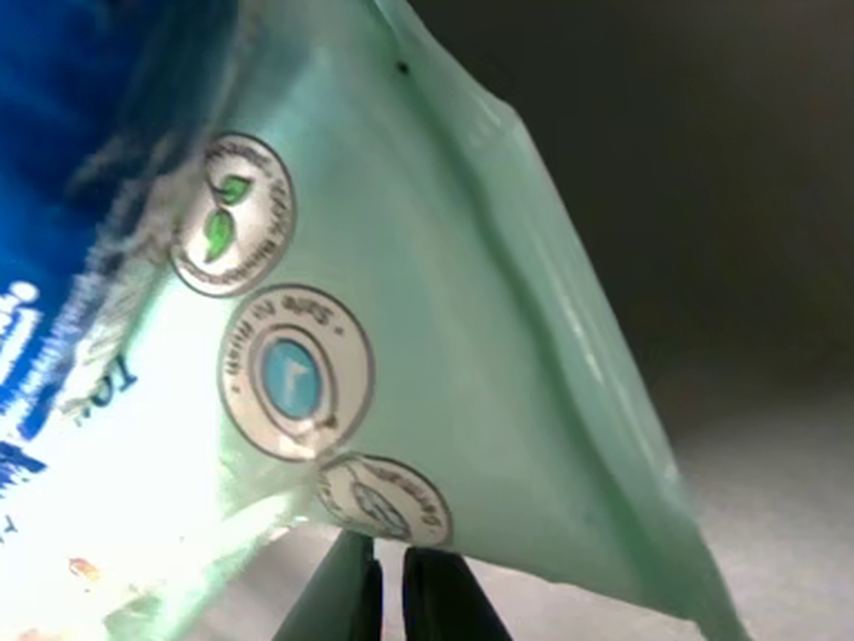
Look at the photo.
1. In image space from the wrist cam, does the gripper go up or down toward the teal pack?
up
